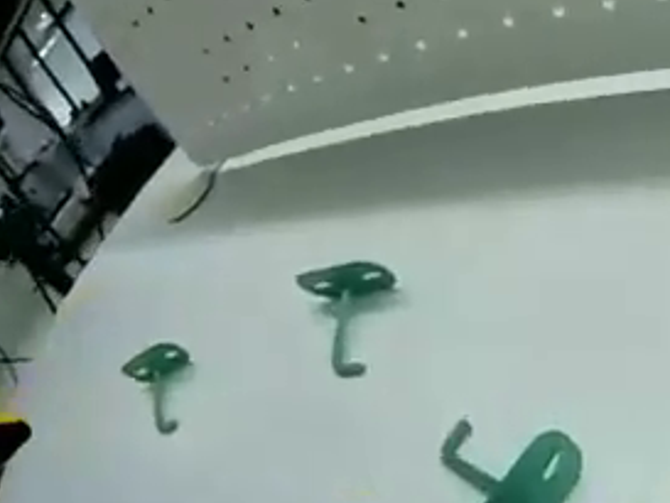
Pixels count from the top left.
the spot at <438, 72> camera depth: 27.1 centimetres
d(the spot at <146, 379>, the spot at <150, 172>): 238.8 centimetres
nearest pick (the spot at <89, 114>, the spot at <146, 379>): the spot at <146, 379>
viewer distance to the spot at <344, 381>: 19.6 centimetres
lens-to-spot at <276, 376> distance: 22.3 centimetres
